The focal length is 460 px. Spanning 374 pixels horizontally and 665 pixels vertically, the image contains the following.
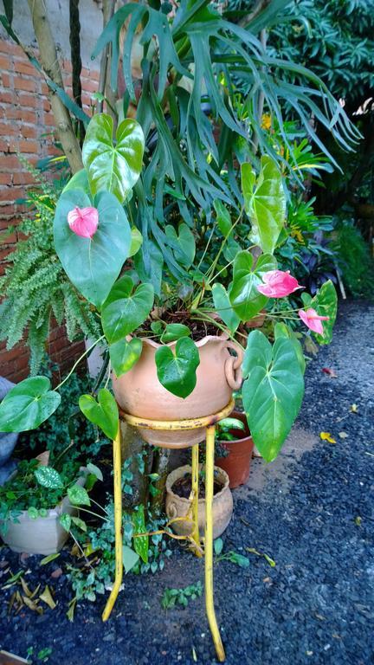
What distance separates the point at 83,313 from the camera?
1.35 m

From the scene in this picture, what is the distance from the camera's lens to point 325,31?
10.5ft

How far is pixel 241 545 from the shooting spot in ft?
5.37

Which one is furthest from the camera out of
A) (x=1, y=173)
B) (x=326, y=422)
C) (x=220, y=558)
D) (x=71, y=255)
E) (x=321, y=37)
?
(x=321, y=37)

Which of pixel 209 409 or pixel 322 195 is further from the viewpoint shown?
pixel 322 195

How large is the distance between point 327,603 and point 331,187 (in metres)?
4.92

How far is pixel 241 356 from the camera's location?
1049 mm

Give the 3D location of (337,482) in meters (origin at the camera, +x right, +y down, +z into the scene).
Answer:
(0.67, 0.67, 2.03)

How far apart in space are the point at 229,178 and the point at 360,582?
1354 millimetres

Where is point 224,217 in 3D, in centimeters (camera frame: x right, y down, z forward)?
(9, -28, 111)

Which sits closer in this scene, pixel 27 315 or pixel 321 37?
pixel 27 315

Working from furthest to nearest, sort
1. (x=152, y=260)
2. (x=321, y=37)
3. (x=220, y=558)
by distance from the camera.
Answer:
1. (x=321, y=37)
2. (x=220, y=558)
3. (x=152, y=260)

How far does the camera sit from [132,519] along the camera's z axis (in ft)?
4.70

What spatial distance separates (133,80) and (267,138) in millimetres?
502

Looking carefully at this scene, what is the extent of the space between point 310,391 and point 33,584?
1.97 m

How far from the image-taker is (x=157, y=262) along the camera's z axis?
1033 millimetres

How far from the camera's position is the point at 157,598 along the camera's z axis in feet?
4.59

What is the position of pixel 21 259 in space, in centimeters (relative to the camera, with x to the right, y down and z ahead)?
(-47, -21, 130)

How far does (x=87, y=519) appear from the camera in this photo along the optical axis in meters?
1.64

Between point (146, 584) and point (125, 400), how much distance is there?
0.76m

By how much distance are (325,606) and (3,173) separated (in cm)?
195

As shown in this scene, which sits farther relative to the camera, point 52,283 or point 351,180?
point 351,180

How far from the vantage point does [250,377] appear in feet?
2.81
